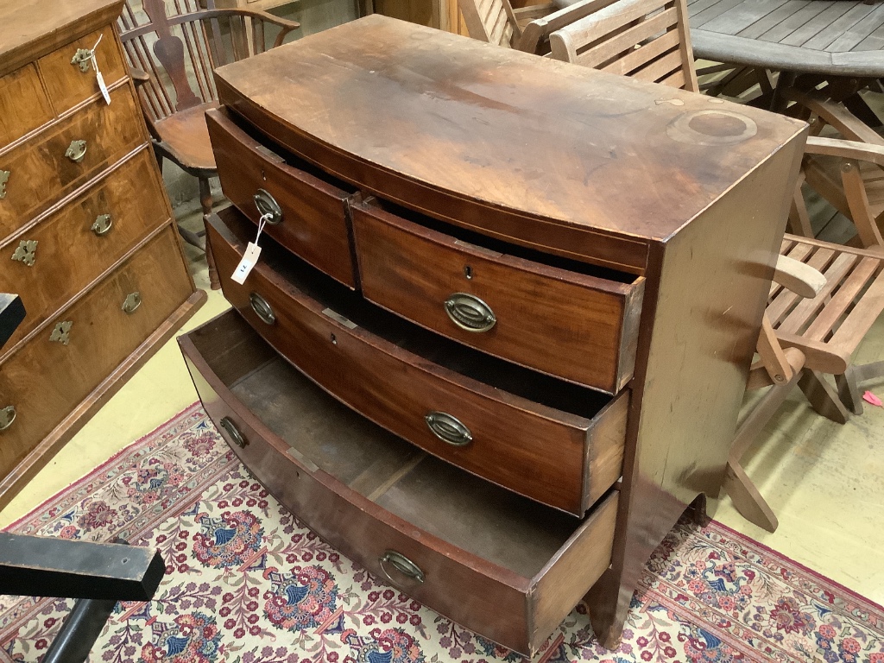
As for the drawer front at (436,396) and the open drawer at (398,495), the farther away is the open drawer.
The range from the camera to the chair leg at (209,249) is 9.5 feet.
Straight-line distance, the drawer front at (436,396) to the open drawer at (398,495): 1.2 feet.
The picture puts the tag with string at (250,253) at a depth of 6.3 feet.
